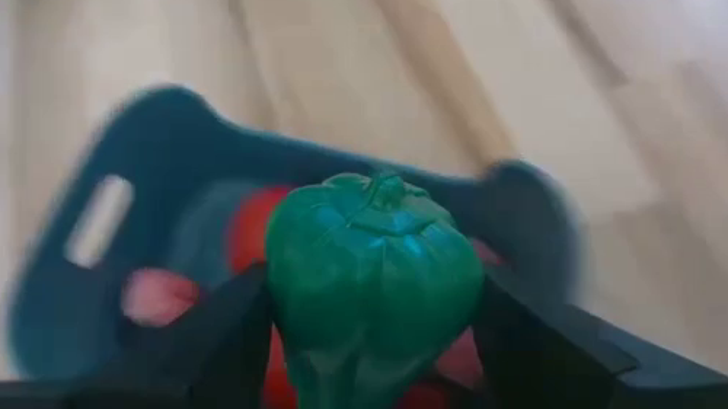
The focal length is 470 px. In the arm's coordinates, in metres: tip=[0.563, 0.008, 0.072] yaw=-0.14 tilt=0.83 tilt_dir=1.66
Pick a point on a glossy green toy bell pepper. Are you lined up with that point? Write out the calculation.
Glossy green toy bell pepper: pixel (372, 286)
Where the gripper would land if lowered vertically: (375, 276)
Error right in the image ≈ 0.002 m
Error up in the image ≈ -0.009 m
Image right, in the arm's axes = (cos(yaw), sin(yaw)) = (cos(-0.14), sin(-0.14)) = (0.990, -0.140)
Image up, in the arm's axes = (-sin(yaw), cos(yaw)) = (0.140, 0.990)
Move = error right × image right + error up × image up = 0.002 × (0.990, -0.140) + (-0.009) × (0.140, 0.990) = (0.001, -0.009) m
Goal = tip + move = (0.563, 0.008) + (0.001, -0.009) = (0.564, -0.001) m
Distance to move = √(0.001² + (-0.009)²) = 0.009 m
Lined up (within 0.02 m)? 0.009 < 0.02, so yes
